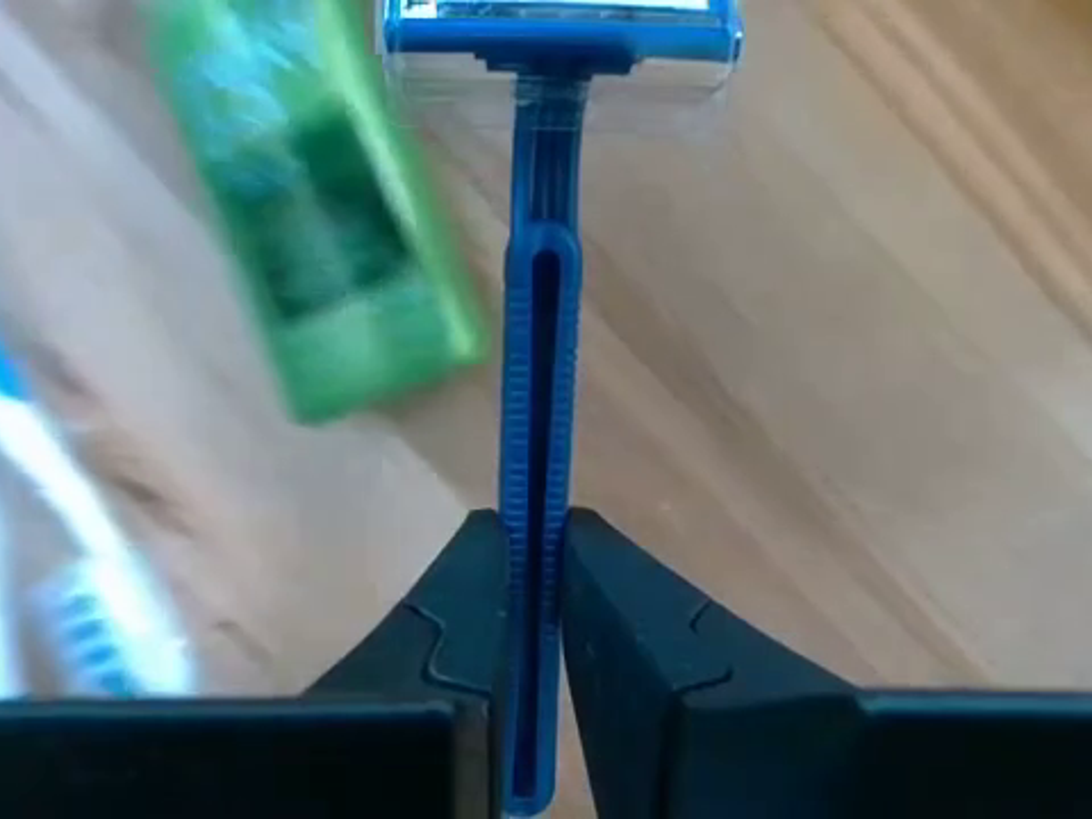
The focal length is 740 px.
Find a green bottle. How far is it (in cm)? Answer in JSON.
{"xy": [356, 280], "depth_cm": 11.8}
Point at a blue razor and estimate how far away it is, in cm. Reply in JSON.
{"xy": [558, 44], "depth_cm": 7.4}
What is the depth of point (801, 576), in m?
0.129
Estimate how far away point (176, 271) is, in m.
0.147
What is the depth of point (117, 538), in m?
0.152
